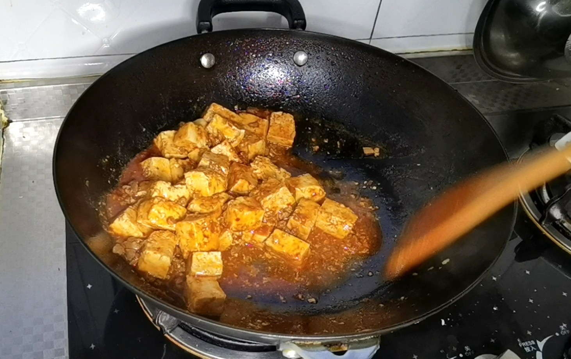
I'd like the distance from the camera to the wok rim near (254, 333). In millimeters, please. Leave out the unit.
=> 548
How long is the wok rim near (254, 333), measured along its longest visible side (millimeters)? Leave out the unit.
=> 330
